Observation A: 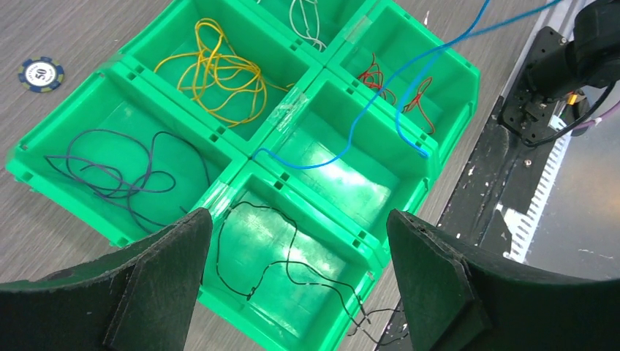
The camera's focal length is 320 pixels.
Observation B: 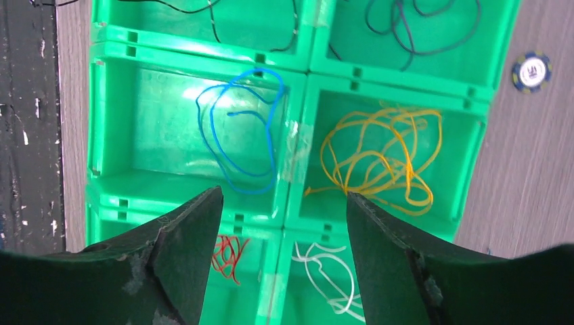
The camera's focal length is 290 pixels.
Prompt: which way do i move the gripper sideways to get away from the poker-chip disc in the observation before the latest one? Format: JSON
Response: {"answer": "right"}

